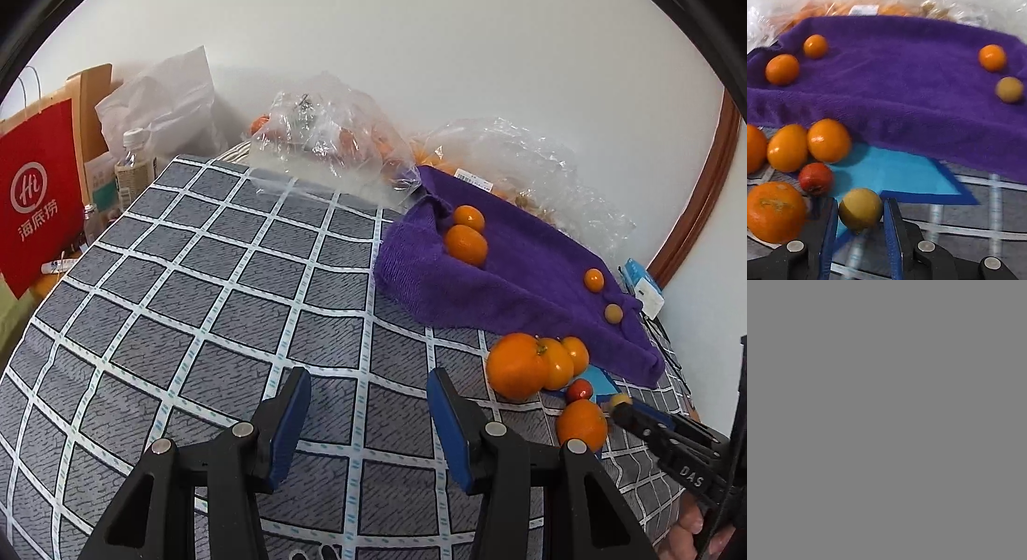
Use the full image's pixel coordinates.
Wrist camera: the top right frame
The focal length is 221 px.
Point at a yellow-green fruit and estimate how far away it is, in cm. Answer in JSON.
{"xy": [861, 208], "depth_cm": 10.9}
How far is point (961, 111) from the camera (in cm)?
17.6
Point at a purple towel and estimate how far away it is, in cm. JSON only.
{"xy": [909, 84], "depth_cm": 20.8}
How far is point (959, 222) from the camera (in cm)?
12.3
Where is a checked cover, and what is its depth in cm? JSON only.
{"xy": [1017, 245], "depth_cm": 10.4}
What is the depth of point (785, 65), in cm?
21.8
